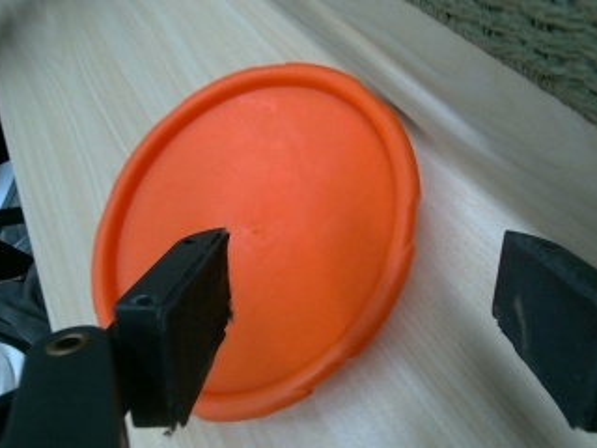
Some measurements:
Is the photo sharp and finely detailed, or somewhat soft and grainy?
It is somewhat soft and grainy, with little fine detail.

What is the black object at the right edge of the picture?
A gripper finger

depth of the spot at (338, 385)
Measure in cm.
14.6 centimetres

the orange disc near (291, 204) further than 40 centimetres from cam
Nope

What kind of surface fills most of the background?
A pale wood-grain surface

